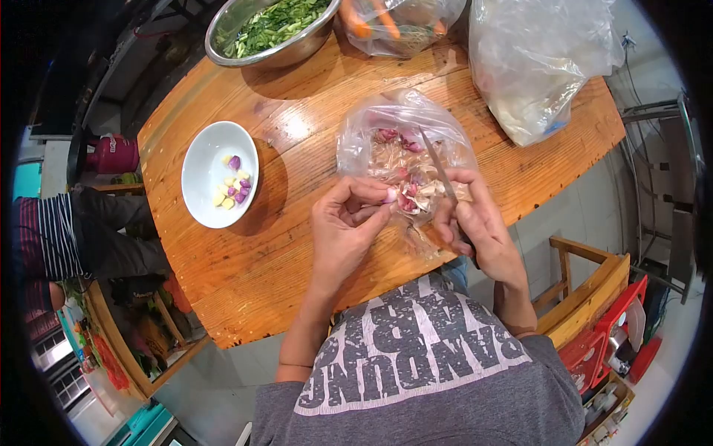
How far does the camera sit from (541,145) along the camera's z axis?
28.2 centimetres

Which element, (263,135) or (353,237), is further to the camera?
(263,135)

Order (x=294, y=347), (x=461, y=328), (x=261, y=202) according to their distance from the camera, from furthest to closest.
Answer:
(x=261, y=202)
(x=294, y=347)
(x=461, y=328)

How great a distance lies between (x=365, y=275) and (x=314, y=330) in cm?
11.1

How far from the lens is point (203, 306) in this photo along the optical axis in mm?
366

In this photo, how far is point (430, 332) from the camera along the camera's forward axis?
211mm

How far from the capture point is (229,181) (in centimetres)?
30.8

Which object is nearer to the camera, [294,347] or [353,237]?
[353,237]

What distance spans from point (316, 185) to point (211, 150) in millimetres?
184

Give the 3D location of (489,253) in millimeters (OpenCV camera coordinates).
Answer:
(118, 27, 185)

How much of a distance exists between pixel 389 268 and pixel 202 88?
0.50 metres

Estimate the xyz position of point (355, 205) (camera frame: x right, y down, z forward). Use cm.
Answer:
(-0.7, -2.1, 25.9)

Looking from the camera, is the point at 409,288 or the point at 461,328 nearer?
the point at 461,328

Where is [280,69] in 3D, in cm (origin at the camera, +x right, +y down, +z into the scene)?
(-13.2, -25.1, 29.1)

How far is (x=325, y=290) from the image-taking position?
9.33 inches

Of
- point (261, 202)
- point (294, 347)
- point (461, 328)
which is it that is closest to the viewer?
point (461, 328)

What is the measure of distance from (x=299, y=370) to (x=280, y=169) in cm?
29.6

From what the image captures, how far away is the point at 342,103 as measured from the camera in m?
0.30

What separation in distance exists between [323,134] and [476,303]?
305mm

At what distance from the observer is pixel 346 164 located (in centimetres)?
26.6

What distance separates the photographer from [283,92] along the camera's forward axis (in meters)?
0.30

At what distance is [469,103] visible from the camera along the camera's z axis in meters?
0.29

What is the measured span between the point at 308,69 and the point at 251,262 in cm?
32.7
